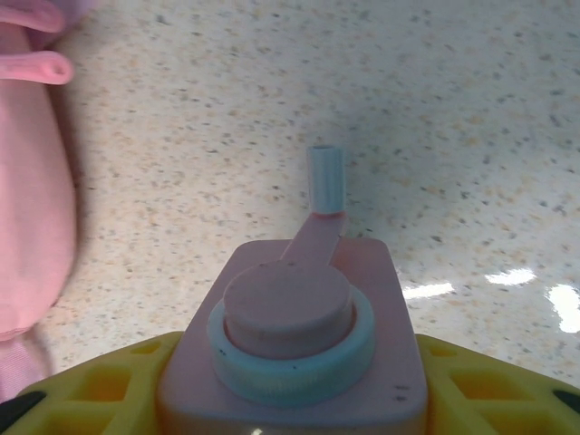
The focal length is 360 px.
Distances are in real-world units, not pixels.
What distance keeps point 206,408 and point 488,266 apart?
0.14 m

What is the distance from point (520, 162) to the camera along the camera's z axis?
0.477 feet

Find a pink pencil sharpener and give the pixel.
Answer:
(290, 363)

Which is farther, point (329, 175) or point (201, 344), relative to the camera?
point (329, 175)

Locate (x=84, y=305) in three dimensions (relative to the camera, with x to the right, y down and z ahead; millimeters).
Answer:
(-141, 58, 239)

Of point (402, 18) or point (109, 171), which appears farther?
point (109, 171)

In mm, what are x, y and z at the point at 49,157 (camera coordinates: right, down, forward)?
(-125, -33, 181)

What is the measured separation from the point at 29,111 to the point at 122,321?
0.14 m

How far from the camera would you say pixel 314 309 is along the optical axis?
0.06m

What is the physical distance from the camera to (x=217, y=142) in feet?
0.59

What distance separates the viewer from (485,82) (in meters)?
0.14

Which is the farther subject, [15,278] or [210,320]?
[15,278]

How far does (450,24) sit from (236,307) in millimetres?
142

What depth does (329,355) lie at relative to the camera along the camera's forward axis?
0.06 m

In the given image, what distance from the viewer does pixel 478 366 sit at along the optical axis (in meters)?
0.07

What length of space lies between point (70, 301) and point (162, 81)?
0.543 feet

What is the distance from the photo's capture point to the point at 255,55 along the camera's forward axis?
16.5 centimetres

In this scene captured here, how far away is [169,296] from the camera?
0.22 m
